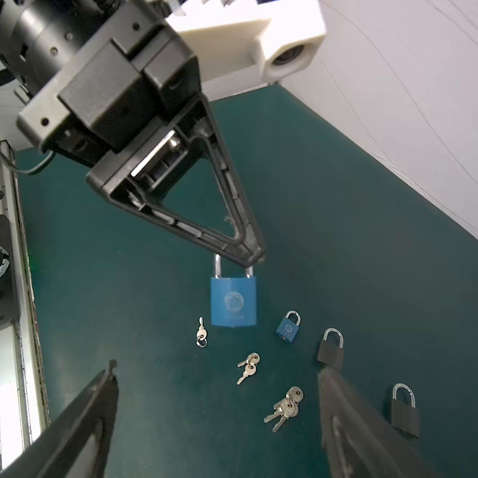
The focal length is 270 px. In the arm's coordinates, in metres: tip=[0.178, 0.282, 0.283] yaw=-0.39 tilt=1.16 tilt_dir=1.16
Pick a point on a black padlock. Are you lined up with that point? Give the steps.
Black padlock: pixel (405, 419)
Going straight down, the gripper lands at: (202, 443)
Offset right in the image ≈ 0.236 m
Offset up in the image ≈ 0.020 m
Image right, in the arm's axes = (cos(yaw), sin(yaw)) = (cos(-0.39), sin(-0.39)) = (0.925, -0.380)
Image up, in the arm's axes = (-sin(yaw), cos(yaw)) = (0.380, 0.925)
Move = offset right · image right + offset up · image up = 0.236 · (0.925, -0.380) + 0.020 · (0.380, 0.925) = (0.226, -0.071) m
Target = tip + move = (0.178, 0.282) + (0.226, -0.071) = (0.404, 0.211) m
Length of the move = √(0.226² + (-0.071)²) = 0.237 m
Lined up (within 0.02 m)? 0.237 ≥ 0.02, so no
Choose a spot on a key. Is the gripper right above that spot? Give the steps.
Key: pixel (248, 372)
Going straight down, the gripper lands at: (202, 443)
Offset right in the image ≈ 0.057 m
Offset up in the image ≈ 0.068 m
Image right, in the arm's axes = (cos(yaw), sin(yaw)) = (cos(-0.39), sin(-0.39)) = (0.925, -0.380)
Image up, in the arm's axes = (-sin(yaw), cos(yaw)) = (0.380, 0.925)
Move = offset right · image right + offset up · image up = 0.057 · (0.925, -0.380) + 0.068 · (0.380, 0.925) = (0.079, 0.041) m
Target = tip + move = (0.178, 0.282) + (0.079, 0.041) = (0.257, 0.323) m
Length of the move = √(0.079² + 0.041²) = 0.089 m
Lined up (within 0.02 m)? 0.089 ≥ 0.02, so no
